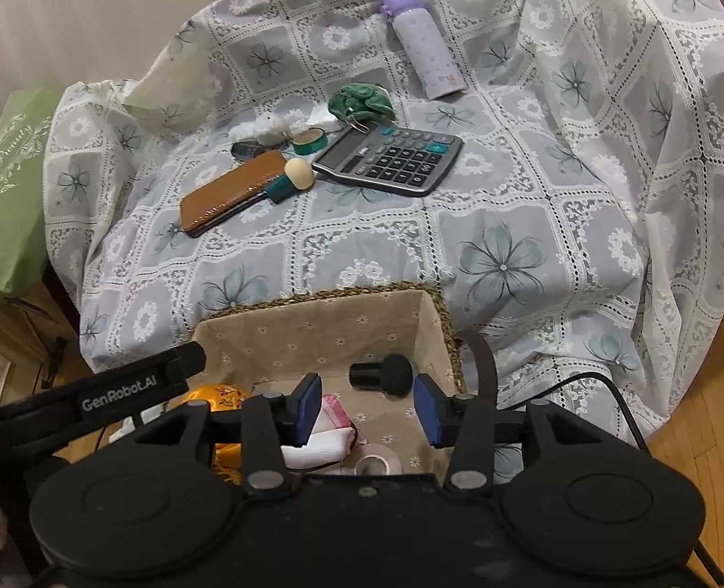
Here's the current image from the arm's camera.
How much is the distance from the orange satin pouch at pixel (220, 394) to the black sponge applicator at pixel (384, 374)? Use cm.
approx. 14.1 centimetres
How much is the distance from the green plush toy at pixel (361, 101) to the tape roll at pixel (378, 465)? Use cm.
approx. 40.2 centimetres
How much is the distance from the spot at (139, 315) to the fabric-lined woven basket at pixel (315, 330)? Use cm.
approx. 20.2 centimetres
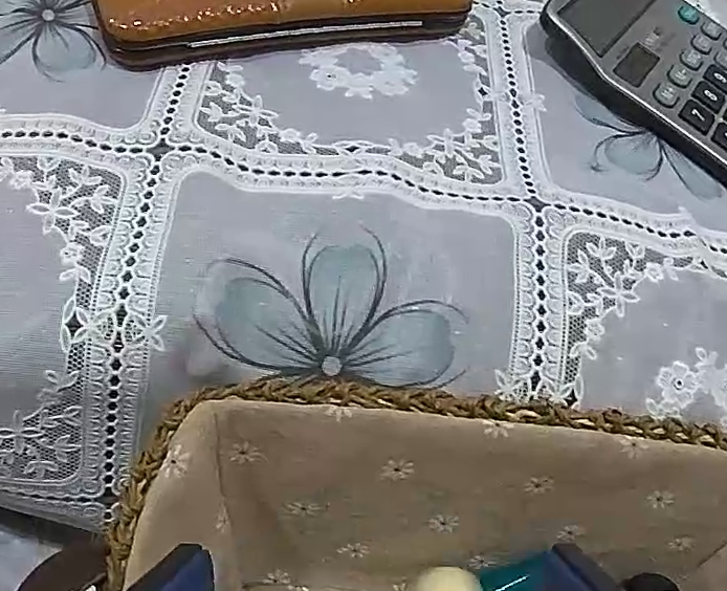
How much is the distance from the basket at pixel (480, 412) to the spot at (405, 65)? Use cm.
approx. 14.1 centimetres
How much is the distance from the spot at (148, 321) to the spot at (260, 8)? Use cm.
approx. 12.7 centimetres
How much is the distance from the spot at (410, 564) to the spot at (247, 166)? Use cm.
approx. 13.7 centimetres
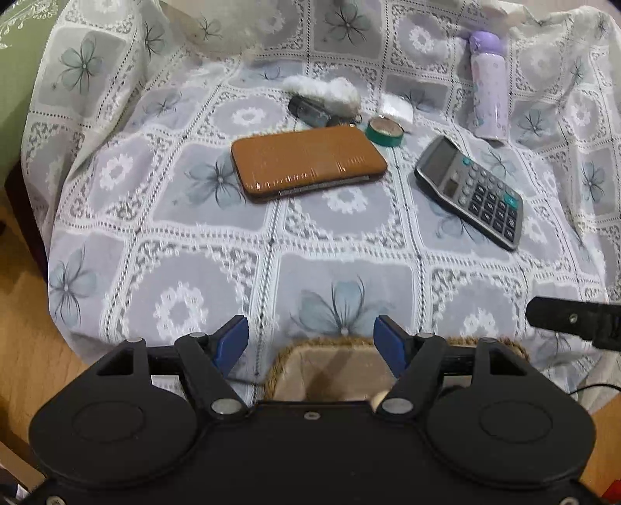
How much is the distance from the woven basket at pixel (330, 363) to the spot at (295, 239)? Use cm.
approx. 9.7 centimetres
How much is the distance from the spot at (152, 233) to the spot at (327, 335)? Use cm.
approx. 16.1 centimetres
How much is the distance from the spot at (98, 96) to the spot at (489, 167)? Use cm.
approx. 51.6 centimetres
